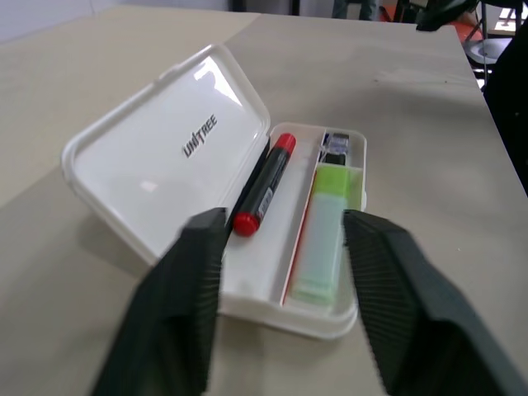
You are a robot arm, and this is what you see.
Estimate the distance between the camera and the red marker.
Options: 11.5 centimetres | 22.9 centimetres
22.9 centimetres
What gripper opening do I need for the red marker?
1.7 centimetres.
